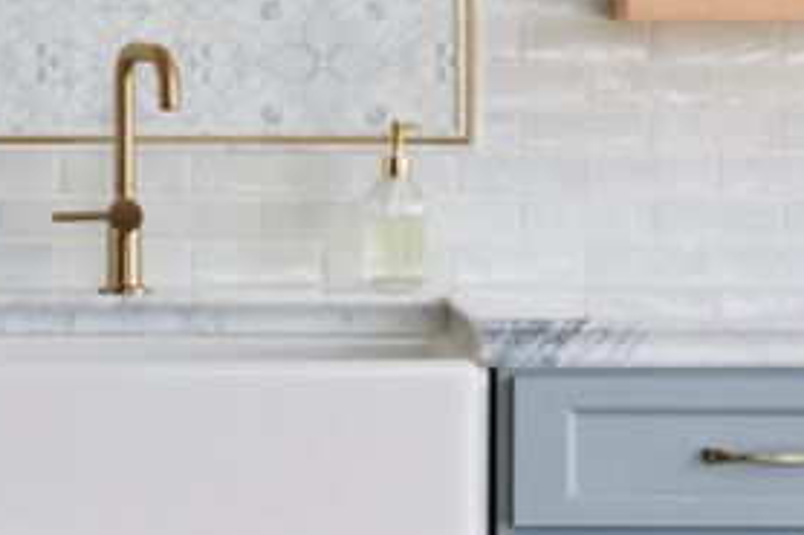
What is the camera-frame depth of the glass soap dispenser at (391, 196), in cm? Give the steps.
Edges: (393, 122), (393, 288)
Actual span across the view ≈ 25.8 cm
Span in the image = 288 - 122 = 166 px
Focal length ≈ 2070 px
Depth = focal length · actual span / span in the image = 2070 · 25.8 / 166 = 321.7 cm
